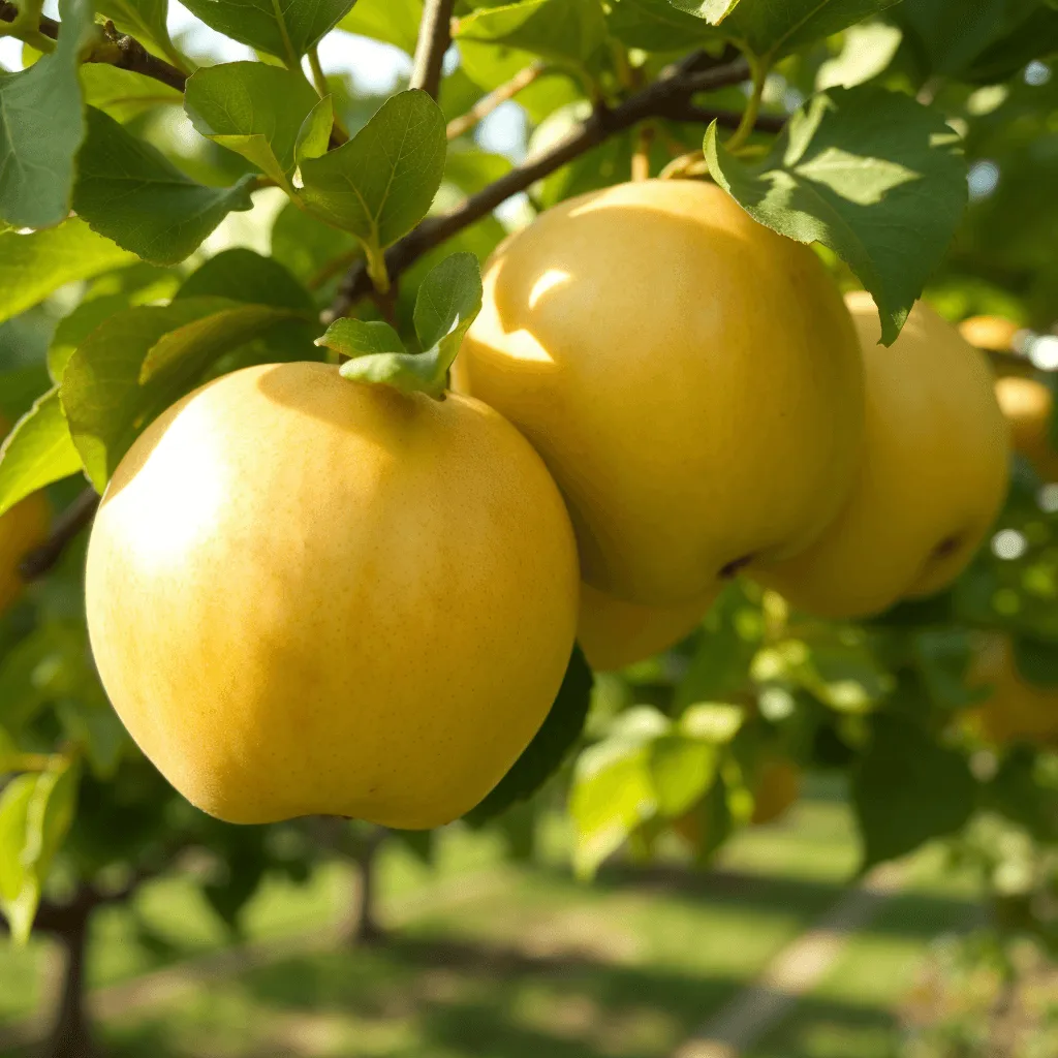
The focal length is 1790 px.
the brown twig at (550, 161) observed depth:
328 millimetres
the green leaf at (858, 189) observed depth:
284 millimetres
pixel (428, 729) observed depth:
260 millimetres
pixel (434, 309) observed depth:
267 millimetres
